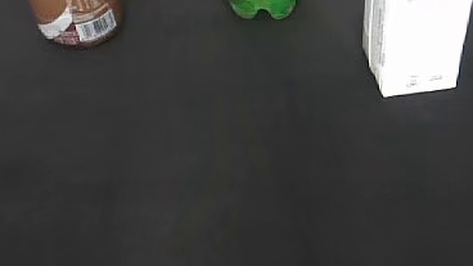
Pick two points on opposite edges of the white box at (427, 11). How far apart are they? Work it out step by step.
Real span ≈ 5.9 cm
Endpoints: (366, 9), (470, 13)
Span in the image = √((470 - 366)² + (13 - 9)²) = 104 px
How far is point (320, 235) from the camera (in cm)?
32.2
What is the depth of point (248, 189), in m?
0.340
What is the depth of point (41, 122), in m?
0.370
